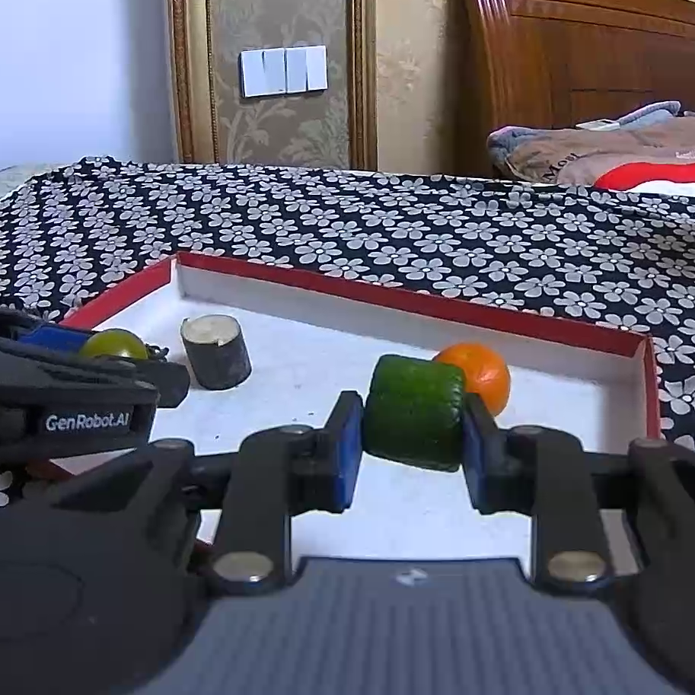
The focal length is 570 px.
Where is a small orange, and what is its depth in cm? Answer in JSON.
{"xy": [487, 376], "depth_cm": 26.7}
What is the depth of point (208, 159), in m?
1.024
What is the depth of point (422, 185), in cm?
64.8
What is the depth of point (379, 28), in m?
1.165
